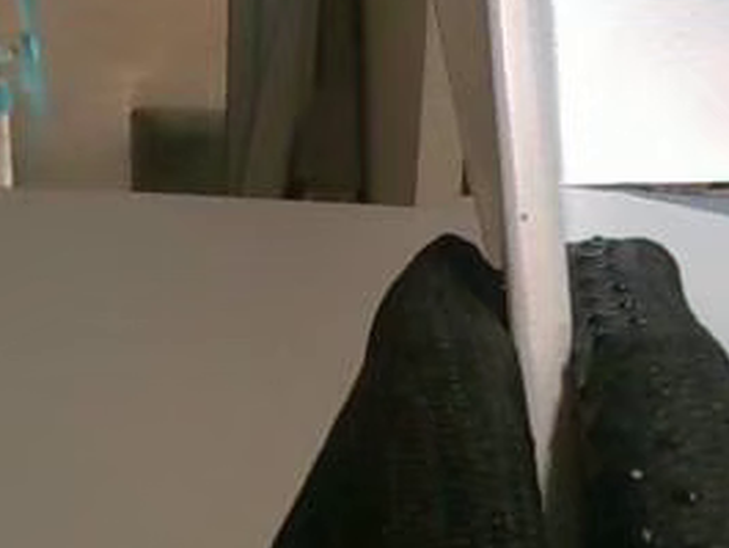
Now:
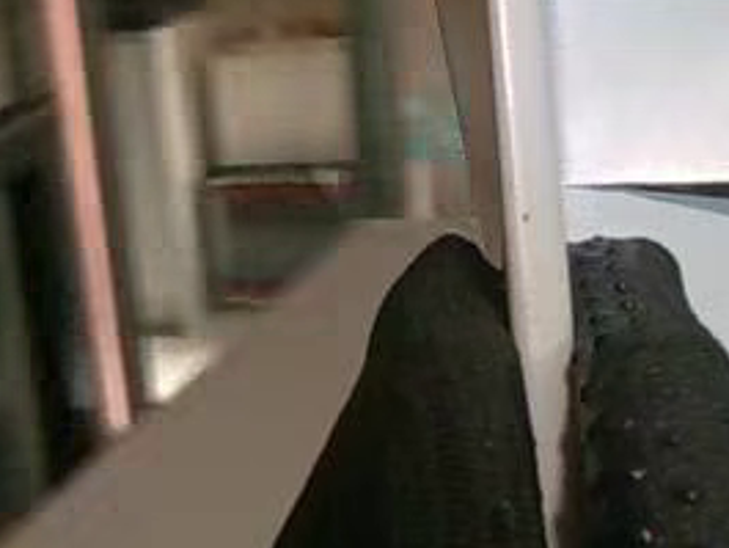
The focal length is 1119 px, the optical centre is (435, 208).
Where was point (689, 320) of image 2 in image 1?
on the gripper
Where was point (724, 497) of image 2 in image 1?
on the gripper
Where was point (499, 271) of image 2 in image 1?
on the gripper
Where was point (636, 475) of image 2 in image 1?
on the gripper
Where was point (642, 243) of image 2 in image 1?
on the gripper
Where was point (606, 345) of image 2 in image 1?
on the gripper
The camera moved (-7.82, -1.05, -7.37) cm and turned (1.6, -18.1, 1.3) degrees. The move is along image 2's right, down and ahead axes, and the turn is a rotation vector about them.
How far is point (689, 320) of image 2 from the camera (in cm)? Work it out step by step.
In image 1: it moves with the camera, so can't triangulate
Estimated depth: about 7.6 cm
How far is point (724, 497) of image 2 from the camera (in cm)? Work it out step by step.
In image 1: it moves with the camera, so can't triangulate
Estimated depth: about 6.2 cm
